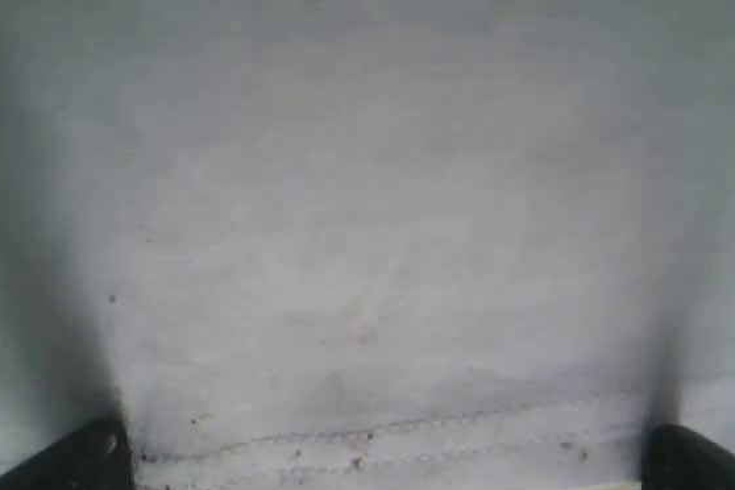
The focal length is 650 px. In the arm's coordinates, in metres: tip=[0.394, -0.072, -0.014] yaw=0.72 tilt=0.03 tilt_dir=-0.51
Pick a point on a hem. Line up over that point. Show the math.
Hem: at (364, 455)
Going straight down, the gripper lands at: (384, 464)
Offset right in the image ≈ -0.004 m
Offset up in the image ≈ 0.000 m
Image right, in the arm's axes = (cos(yaw), sin(yaw)) = (cos(0.72), sin(0.72)) = (0.752, 0.659)
Image up, in the arm's axes = (-sin(yaw), cos(yaw)) = (-0.659, 0.752)
Move = offset right × image right + offset up × image up = -0.004 × (0.752, 0.659) + 0.000 × (-0.659, 0.752) = (-0.003, -0.003) m
Target = tip + move = (0.394, -0.072) + (-0.003, -0.003) = (0.391, -0.075) m
Length of the move = √((-0.003)² + (-0.003)²) = 0.004 m
Already lined up (within 0.02 m)? 0.004 < 0.02, so yes
